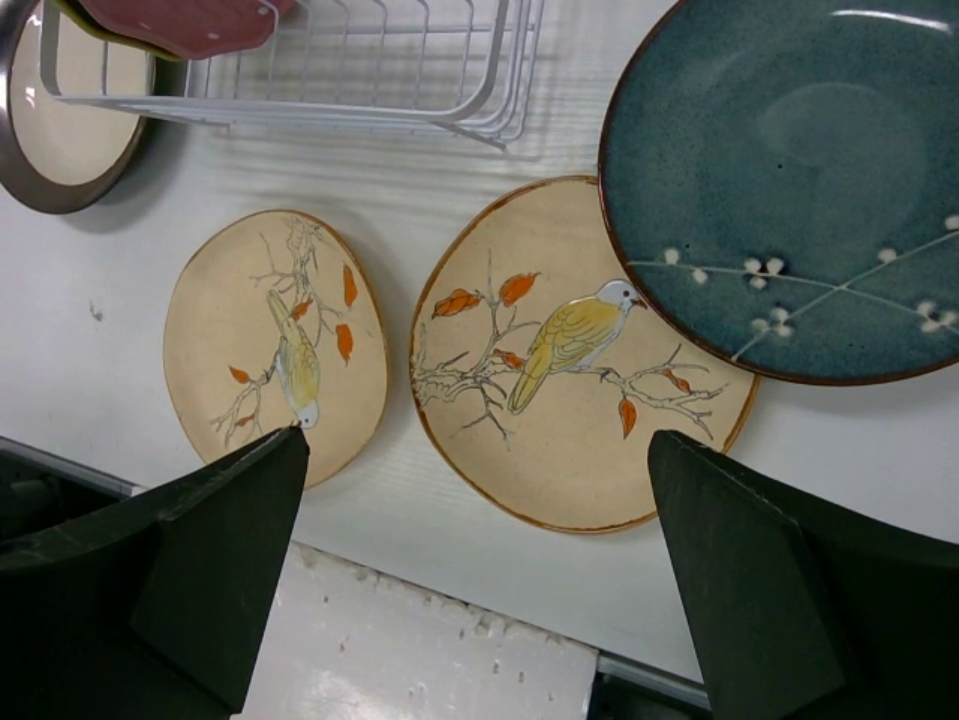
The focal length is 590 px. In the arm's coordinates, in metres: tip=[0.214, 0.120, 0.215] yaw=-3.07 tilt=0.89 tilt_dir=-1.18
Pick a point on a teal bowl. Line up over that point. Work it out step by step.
Teal bowl: pixel (793, 180)
Going straight down, the gripper lands at: (609, 385)
Offset right in the image: about 0.093 m
Offset up in the image: about 0.104 m
Image right, in the arm's axes = (cos(yaw), sin(yaw)) = (cos(-3.07), sin(-3.07)) = (-0.997, -0.072)
Image up, in the arm's axes = (-sin(yaw), cos(yaw)) = (0.072, -0.997)
Move = offset right * image right + offset up * image up = 0.093 * (-0.997, -0.072) + 0.104 * (0.072, -0.997) = (-0.085, -0.110) m
Target = tip + move = (0.214, 0.120) + (-0.085, -0.110) = (0.129, 0.010) m
Length of the move = sqrt((-0.085)^2 + (-0.110)^2) = 0.139 m
Already lined up (within 0.02 m)? 0.139 >= 0.02, so no
